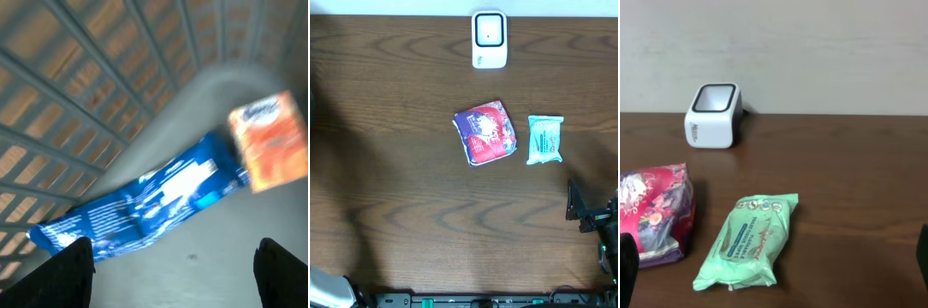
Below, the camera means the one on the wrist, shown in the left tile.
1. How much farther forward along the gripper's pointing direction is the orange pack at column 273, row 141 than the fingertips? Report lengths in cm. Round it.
14
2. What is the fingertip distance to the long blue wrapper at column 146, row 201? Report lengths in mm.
157
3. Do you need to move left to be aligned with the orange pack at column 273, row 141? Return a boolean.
false
